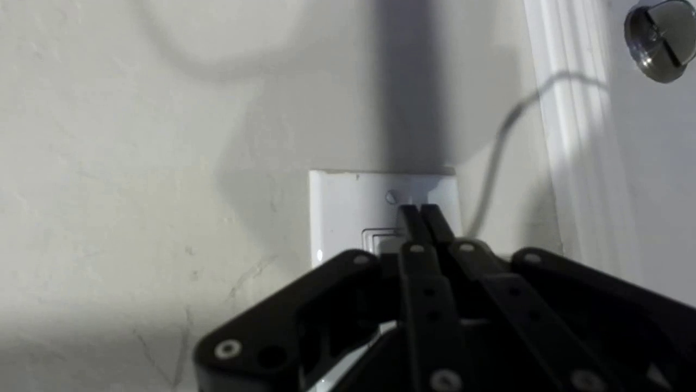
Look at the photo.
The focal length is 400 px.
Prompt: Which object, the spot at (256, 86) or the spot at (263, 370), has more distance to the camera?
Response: the spot at (256, 86)

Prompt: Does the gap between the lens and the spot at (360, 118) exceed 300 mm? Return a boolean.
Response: false

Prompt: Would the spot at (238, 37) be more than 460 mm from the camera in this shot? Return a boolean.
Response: false

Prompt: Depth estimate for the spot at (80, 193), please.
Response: approximately 162 mm

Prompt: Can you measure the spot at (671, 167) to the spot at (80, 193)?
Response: approximately 373 mm

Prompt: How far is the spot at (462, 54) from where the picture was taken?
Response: approximately 239 mm

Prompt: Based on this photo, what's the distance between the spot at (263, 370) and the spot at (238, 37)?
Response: approximately 163 mm

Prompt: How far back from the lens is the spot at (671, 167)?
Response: approximately 296 mm

